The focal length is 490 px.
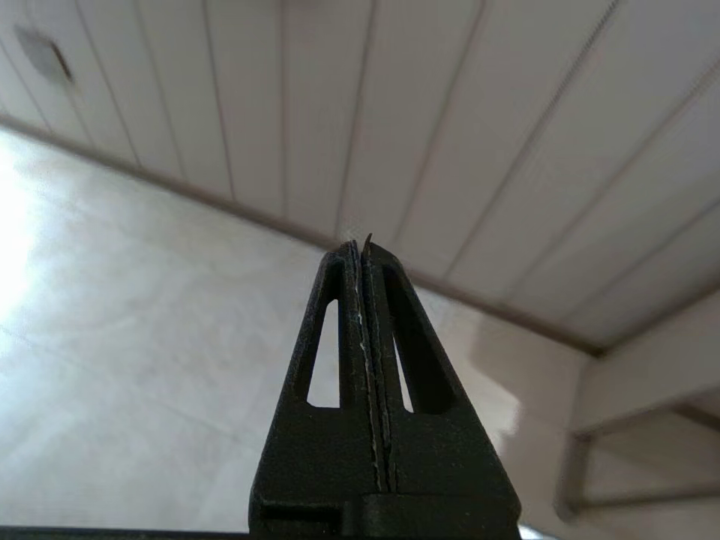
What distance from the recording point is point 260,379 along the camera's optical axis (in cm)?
98.5

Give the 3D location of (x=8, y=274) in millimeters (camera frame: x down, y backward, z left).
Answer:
(11, -1002, 803)

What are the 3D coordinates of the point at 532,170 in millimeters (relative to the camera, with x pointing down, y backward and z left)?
(-139, -706, -238)

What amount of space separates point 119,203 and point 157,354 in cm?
39.7

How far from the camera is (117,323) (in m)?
0.989

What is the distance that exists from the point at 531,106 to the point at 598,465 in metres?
0.731

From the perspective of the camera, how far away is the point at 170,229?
1.093 meters

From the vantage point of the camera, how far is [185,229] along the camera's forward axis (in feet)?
3.600

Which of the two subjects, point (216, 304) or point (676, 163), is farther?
point (216, 304)

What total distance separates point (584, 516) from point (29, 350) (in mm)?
1163

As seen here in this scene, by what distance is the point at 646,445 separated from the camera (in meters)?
1.004

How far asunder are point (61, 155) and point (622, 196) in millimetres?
1224

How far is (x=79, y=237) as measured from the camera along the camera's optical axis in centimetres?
106.0

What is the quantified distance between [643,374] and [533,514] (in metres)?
0.333

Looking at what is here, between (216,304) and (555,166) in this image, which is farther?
(216,304)

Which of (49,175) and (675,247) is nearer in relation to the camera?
(675,247)

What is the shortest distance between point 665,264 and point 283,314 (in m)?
0.698

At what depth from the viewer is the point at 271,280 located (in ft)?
3.510

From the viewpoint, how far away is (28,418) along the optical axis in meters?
0.886

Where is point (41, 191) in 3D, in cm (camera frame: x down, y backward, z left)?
(-19.3, -109.9, 78.8)

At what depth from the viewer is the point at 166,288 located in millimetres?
1034
